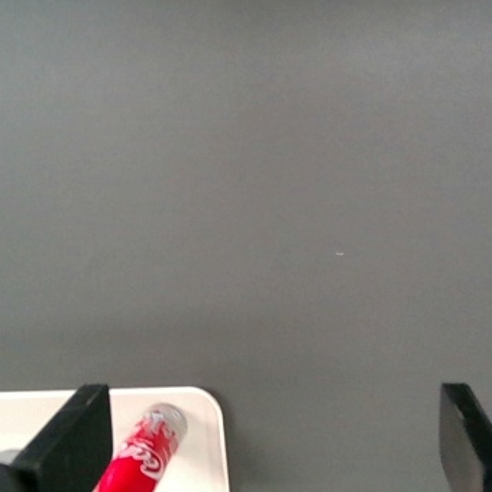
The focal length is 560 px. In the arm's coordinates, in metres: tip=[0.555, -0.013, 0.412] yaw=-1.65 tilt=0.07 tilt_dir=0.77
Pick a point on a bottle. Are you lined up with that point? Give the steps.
Bottle: pixel (132, 475)
Where the gripper would land: (317, 221)
Gap right in the picture ≈ -0.151 m
Gap up in the picture ≈ -0.194 m
Picture right, in the arm's axes = (cos(yaw), sin(yaw)) = (cos(-1.65), sin(-1.65)) = (-0.079, -0.997)
Picture up, in the arm's axes = (-sin(yaw), cos(yaw)) = (0.997, -0.079)
Move = gap right × picture right + gap up × picture up = -0.151 × (-0.079, -0.997) + (-0.194) × (0.997, -0.079) = (-0.181, 0.166) m
New position = tip + move = (0.555, -0.013) + (-0.181, 0.166) = (0.374, 0.153) m
Length of the move = √((-0.181)² + 0.166²) = 0.246 m
Lined up (within 0.02 m)? 0.246 ≥ 0.02, so no
